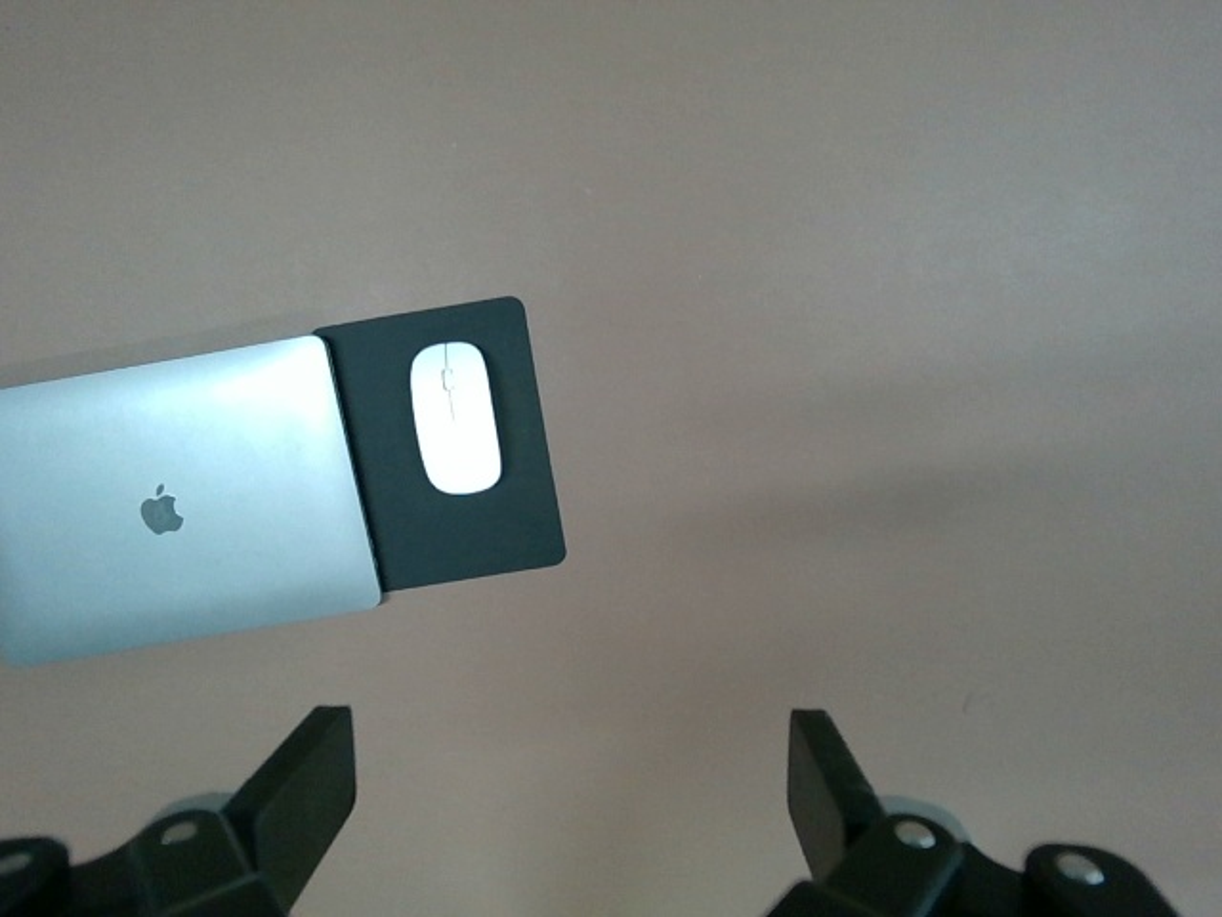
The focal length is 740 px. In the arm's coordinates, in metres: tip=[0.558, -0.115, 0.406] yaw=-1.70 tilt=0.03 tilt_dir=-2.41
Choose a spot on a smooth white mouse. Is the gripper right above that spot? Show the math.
Smooth white mouse: at (451, 396)
Where the gripper would land: (592, 491)
Error right in the image ≈ -0.104 m
Error up in the image ≈ 0.075 m
Image right, in the arm's axes = (cos(yaw), sin(yaw)) = (cos(-1.70), sin(-1.70)) = (-0.129, -0.992)
Image up, in the arm's axes = (-sin(yaw), cos(yaw)) = (0.992, -0.129)
Move = error right · image right + error up · image up = -0.104 · (-0.129, -0.992) + 0.075 · (0.992, -0.129) = (0.088, 0.093) m
Goal = tip + move = (0.558, -0.115) + (0.088, 0.093) = (0.646, -0.022) m
Length of the move = √(0.088² + 0.093²) = 0.128 m
Lined up (within 0.02 m)? 0.128 ≥ 0.02, so no
